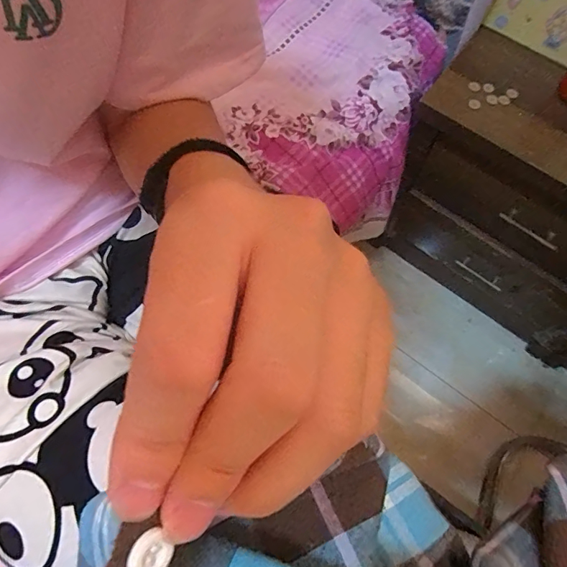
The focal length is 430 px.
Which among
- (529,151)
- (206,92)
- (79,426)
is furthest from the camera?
(529,151)

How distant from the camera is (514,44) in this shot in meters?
0.59

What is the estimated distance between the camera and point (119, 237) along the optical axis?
0.38m

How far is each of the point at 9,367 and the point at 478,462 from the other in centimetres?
88.9

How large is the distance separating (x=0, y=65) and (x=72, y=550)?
0.26 meters

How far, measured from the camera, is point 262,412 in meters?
0.10

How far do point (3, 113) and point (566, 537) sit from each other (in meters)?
0.41

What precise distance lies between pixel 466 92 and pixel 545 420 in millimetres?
663

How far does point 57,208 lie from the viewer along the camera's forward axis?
34.3 centimetres

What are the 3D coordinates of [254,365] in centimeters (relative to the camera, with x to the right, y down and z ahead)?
(-0.6, 1.8, 9.7)

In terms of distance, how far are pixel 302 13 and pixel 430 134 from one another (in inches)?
10.70

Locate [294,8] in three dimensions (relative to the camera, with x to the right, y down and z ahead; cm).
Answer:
(1.8, -42.9, 63.4)

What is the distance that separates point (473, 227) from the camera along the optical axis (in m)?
0.72

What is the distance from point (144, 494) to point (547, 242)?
66.2 centimetres

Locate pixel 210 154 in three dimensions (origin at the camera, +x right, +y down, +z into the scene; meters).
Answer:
(-0.044, -0.079, 0.257)

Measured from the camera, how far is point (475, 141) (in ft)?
1.83

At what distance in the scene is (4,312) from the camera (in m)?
0.34

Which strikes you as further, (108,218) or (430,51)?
(430,51)

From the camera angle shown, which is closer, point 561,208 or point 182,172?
point 182,172

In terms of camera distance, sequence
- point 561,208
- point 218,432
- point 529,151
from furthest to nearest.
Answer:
point 561,208, point 529,151, point 218,432

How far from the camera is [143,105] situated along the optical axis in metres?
0.31

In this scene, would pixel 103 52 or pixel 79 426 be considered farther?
pixel 79 426

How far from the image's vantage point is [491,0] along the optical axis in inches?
21.19
